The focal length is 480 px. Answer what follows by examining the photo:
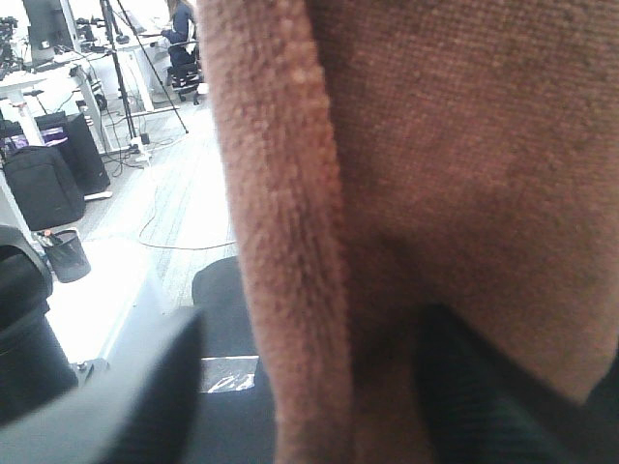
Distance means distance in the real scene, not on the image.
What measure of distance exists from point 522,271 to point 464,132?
0.032 m

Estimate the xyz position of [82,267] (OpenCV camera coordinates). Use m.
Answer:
(-0.360, 0.082, 0.775)

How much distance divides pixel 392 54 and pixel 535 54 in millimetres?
26

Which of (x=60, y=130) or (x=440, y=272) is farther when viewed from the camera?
(x=60, y=130)

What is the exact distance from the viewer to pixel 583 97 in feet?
0.295

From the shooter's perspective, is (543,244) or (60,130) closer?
(543,244)

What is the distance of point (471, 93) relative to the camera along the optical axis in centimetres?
9.0

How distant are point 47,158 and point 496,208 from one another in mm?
2202

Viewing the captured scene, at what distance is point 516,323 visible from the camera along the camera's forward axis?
0.105 metres

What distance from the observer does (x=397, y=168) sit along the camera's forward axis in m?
0.094

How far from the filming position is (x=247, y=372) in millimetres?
419

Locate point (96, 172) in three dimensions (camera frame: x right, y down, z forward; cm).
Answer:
(-103.2, -20.7, 235.7)

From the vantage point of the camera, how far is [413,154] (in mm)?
93

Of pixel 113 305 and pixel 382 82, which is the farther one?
pixel 113 305

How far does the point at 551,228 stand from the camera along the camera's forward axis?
0.097m

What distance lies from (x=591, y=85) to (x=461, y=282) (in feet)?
0.146

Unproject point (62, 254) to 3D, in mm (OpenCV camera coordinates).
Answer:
(-378, 60, 746)

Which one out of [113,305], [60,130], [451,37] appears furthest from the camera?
[60,130]

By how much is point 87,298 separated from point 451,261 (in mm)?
733

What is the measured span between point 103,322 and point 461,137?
2.249 feet

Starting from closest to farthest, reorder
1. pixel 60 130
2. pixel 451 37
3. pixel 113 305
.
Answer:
1. pixel 451 37
2. pixel 113 305
3. pixel 60 130

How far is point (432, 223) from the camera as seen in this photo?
3.84 inches

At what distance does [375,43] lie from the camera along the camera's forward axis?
88 millimetres
